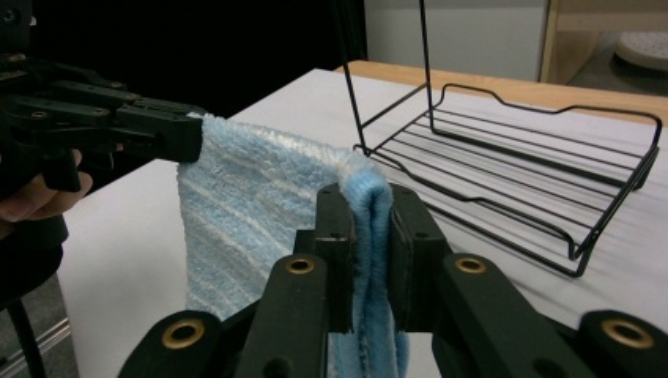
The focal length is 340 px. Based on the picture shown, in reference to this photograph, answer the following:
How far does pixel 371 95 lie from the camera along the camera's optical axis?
1.733ft

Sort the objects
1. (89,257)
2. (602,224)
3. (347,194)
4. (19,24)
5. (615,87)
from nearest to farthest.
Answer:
(347,194) < (19,24) < (602,224) < (89,257) < (615,87)

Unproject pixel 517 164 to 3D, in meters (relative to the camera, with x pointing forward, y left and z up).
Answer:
(0.329, -0.178, 0.023)

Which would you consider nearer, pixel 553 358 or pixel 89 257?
pixel 553 358

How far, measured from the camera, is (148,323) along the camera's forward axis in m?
0.29

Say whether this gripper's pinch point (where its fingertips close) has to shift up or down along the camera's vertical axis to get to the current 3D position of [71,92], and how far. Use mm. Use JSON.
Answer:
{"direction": "up", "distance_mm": 58}

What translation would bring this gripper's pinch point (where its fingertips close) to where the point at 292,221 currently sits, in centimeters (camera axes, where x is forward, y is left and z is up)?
(1.8, 2.4, -0.6)

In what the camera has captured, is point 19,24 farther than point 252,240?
Yes

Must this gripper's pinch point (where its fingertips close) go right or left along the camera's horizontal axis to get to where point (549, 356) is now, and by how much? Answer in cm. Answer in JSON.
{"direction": "right", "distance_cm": 2.1}

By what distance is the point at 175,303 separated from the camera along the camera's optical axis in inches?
11.79

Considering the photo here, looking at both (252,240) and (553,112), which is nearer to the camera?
(252,240)

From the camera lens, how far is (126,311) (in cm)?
30.6

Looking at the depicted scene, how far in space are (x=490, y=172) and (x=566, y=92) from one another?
0.706 ft

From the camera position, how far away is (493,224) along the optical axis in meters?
0.28

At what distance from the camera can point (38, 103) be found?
0.533 ft

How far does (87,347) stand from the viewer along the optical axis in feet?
0.94

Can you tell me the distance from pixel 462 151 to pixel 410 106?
13.3cm

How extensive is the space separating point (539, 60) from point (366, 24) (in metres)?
0.86

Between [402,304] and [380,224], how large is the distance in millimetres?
22

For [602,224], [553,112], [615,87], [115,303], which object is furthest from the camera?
[615,87]

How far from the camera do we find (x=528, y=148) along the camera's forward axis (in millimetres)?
343

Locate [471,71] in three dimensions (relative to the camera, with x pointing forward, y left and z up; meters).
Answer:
(1.533, -0.623, 0.526)

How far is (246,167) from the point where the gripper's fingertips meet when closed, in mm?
67

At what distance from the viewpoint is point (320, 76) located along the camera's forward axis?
649 millimetres

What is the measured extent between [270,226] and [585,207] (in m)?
0.26

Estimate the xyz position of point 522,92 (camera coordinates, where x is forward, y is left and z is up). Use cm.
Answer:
(46.4, -25.8, 13.2)

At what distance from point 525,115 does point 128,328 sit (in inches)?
17.86
